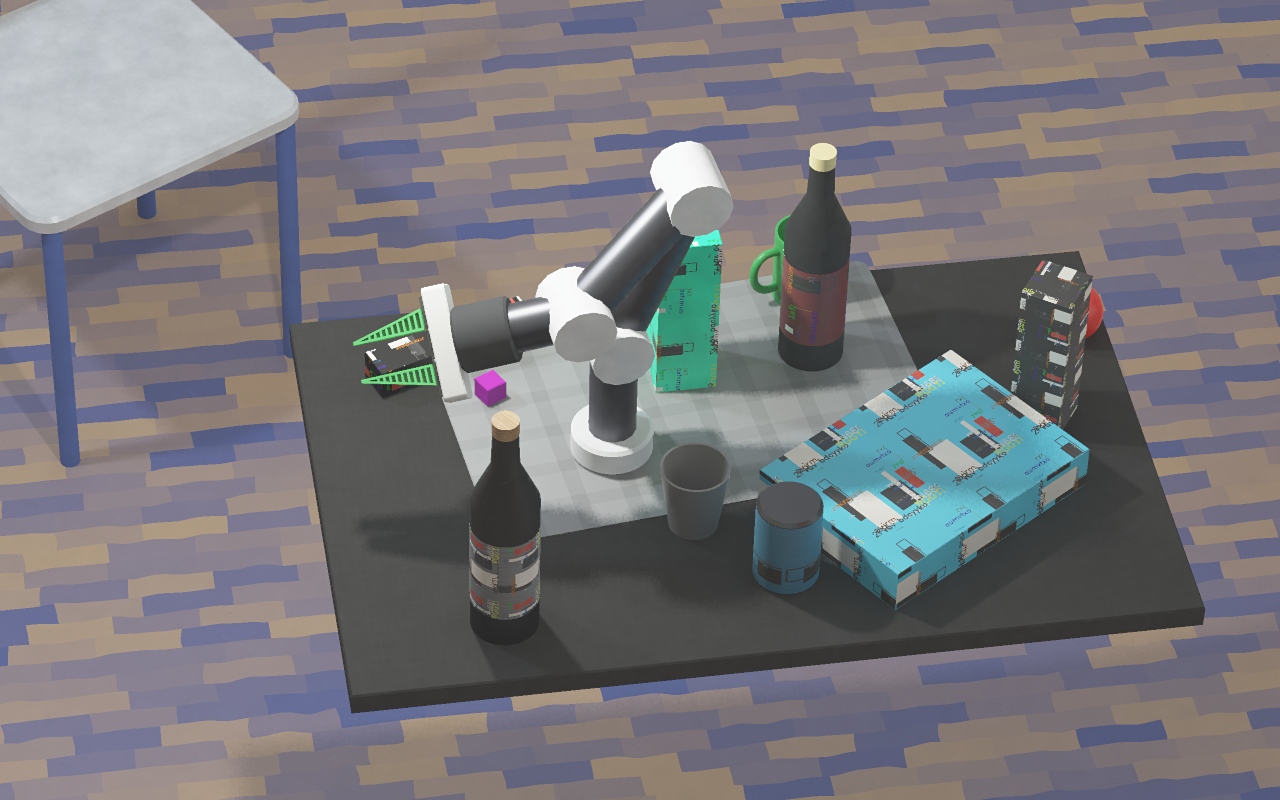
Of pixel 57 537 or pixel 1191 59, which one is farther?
pixel 1191 59

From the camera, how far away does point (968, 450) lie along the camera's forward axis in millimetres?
5242

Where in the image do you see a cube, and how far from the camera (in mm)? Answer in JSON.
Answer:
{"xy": [490, 388], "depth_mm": 5340}

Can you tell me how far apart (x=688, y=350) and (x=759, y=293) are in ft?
0.657

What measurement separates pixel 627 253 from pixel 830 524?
0.386m

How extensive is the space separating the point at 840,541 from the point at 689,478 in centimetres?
19.1

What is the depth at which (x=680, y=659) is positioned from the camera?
5.072 m

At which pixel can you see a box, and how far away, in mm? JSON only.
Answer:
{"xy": [930, 476], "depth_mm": 5210}

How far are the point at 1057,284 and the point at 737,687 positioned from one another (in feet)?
3.913

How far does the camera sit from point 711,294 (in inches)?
208.27

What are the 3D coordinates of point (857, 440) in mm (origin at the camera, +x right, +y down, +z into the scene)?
(245, 46, 5250)

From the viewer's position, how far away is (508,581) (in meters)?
5.015

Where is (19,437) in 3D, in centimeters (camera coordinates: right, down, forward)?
(-87.4, 5.3, 657.2)

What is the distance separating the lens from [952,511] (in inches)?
203.54

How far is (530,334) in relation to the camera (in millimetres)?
5059

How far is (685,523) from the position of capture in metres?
5.184

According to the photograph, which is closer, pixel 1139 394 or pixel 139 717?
pixel 139 717

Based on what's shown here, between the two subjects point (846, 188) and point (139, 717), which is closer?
point (139, 717)

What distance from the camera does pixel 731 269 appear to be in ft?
22.536
